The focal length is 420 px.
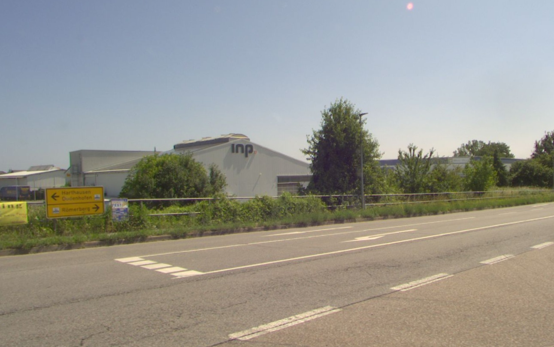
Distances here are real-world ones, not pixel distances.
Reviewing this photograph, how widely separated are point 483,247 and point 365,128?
55.3ft

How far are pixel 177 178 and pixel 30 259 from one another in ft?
63.0

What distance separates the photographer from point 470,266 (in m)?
7.79

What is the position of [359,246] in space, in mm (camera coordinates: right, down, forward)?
(2255, 1899, 11257)

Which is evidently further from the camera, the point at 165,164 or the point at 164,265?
the point at 165,164

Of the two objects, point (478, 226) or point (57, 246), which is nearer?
point (57, 246)

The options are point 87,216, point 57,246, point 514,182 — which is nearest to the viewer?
point 57,246

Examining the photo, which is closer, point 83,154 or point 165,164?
point 165,164

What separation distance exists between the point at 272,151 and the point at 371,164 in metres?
34.1

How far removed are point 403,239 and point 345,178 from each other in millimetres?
14792

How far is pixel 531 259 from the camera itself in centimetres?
836

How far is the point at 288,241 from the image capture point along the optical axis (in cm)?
1284

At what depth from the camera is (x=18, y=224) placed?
49.2 ft

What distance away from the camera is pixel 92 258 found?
10351 mm

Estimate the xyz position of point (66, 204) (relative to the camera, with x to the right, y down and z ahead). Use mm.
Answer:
(-7293, 1051, 15643)

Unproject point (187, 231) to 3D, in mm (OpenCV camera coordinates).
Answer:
(-3081, 1950, 15151)

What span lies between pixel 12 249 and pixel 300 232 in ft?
28.9

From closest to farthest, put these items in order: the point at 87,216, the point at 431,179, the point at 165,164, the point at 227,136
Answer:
the point at 87,216, the point at 165,164, the point at 431,179, the point at 227,136

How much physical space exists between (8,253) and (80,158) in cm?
5844

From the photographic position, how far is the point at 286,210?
21.5 meters

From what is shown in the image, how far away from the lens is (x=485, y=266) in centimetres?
778

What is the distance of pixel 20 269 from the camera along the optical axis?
9.09 metres

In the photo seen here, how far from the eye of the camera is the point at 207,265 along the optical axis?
8.79 meters
